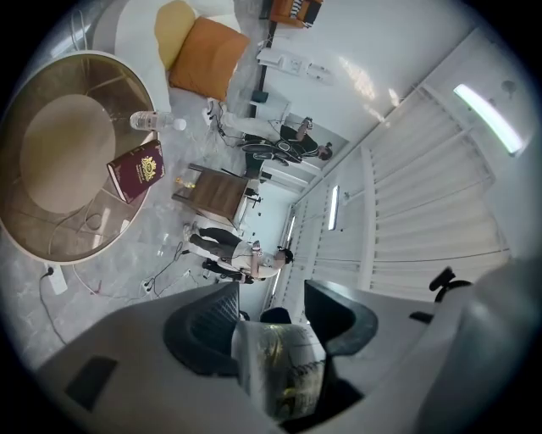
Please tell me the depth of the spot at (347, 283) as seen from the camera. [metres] Approximately 2.159 m.
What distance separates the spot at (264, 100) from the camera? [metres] Roughly 2.237 m from the viewpoint.
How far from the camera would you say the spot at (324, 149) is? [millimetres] I'd estimate 1859 mm.
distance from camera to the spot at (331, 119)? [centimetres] Depth: 253.0 cm.
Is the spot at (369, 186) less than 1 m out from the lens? No.
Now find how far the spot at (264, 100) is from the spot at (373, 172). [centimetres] Approximately 289.7 cm.
